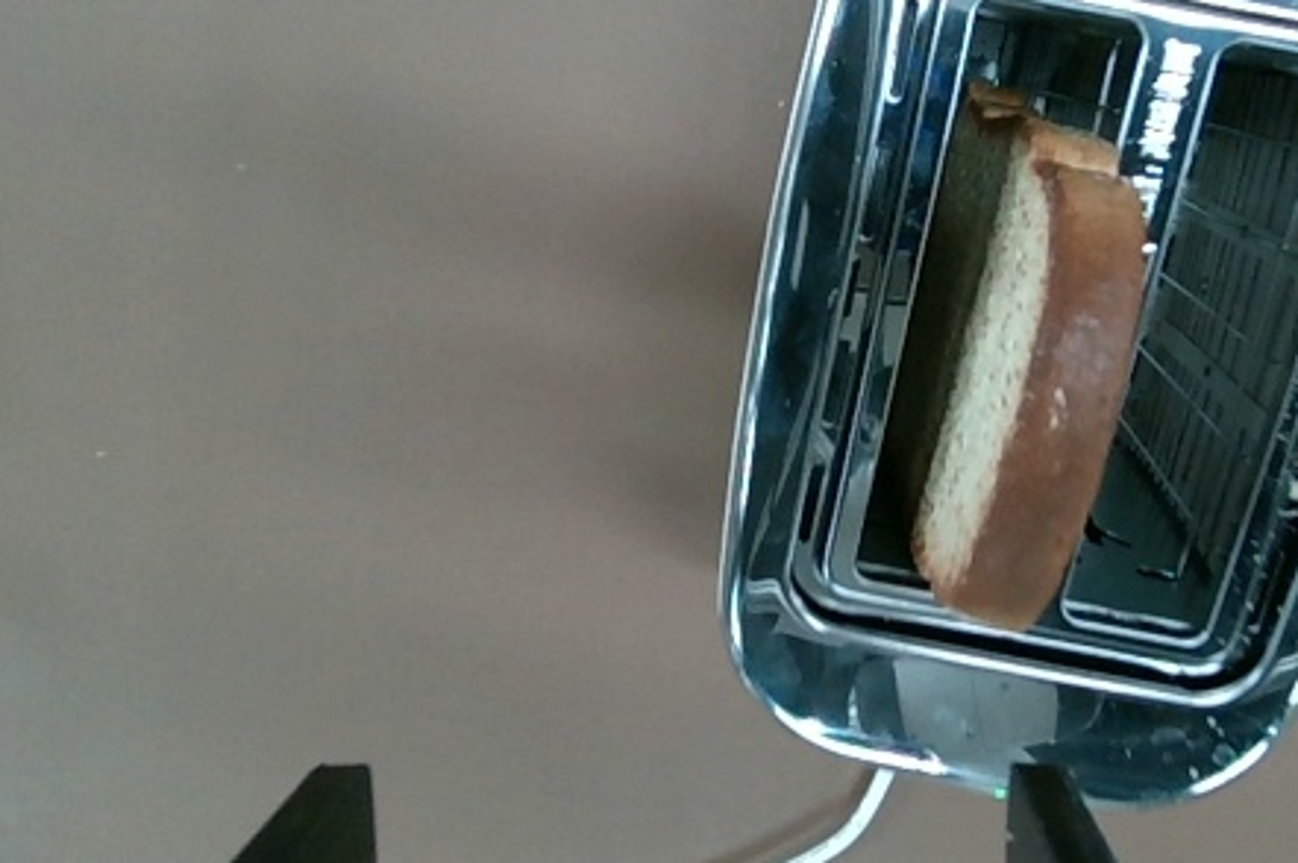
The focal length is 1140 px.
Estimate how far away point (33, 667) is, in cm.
52.6
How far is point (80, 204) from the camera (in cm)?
45.8
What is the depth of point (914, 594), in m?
0.277
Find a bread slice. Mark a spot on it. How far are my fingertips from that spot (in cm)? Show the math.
Where the fingertips would meet: pixel (693, 795), depth ≈ 16.4 cm
Bread slice: pixel (1032, 280), depth ≈ 22.0 cm
Ahead = object depth - fingertip depth = 22.0 - 16.4 = 5.6 cm
Right of the fingertips ≈ 6.2 cm
Down from the fingertips ≈ -7.9 cm
Distance = √(ahead² + right² + down²) = √(5.6² + 6.2² + (-7.9)²) = 11.5 cm
